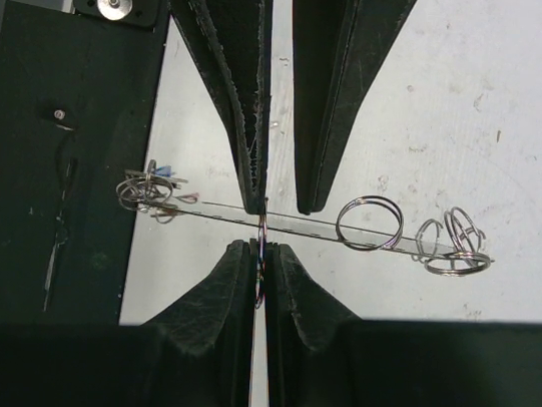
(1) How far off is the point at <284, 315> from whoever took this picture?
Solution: Depth: 8.6 cm.
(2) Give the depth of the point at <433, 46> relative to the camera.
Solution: Roughly 43.6 cm from the viewpoint.
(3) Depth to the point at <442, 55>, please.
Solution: Looks like 43.8 cm.
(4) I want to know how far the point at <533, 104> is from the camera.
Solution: I'd say 46.0 cm.
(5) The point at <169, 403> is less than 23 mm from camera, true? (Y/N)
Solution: N
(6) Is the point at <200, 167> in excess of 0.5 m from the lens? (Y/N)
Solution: N
